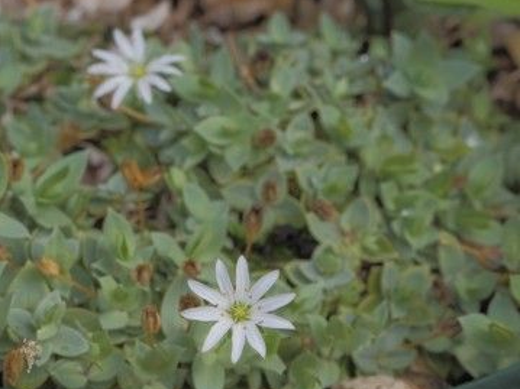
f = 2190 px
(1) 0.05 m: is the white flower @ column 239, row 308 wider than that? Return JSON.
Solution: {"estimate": false}
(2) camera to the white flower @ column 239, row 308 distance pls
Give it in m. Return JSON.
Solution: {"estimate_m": 0.390}
